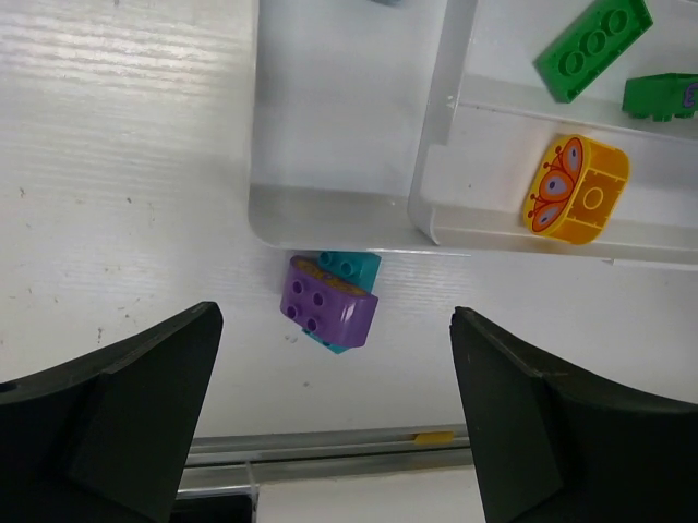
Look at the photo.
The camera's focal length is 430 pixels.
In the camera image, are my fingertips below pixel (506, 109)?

yes

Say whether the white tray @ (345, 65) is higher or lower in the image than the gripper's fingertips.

higher

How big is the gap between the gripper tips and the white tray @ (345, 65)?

5.9 inches

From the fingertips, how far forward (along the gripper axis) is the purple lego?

2.0 inches

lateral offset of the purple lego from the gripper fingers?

0.2 inches left

